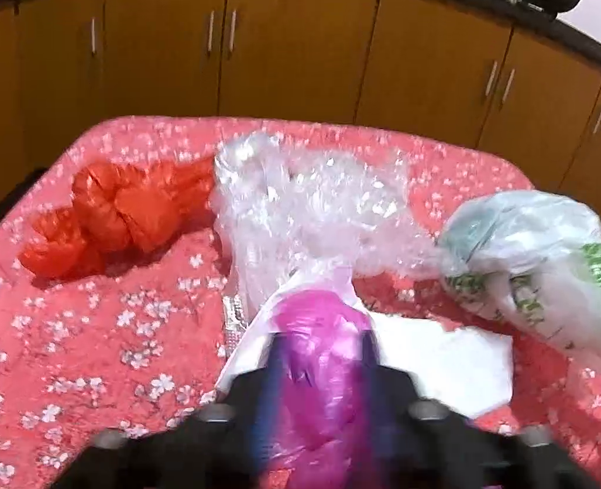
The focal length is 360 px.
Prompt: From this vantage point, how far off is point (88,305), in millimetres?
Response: 179 mm

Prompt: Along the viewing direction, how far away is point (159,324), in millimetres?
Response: 177 mm

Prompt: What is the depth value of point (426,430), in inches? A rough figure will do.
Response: 3 in

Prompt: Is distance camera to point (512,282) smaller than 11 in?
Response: Yep

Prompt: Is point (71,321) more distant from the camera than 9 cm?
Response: Yep

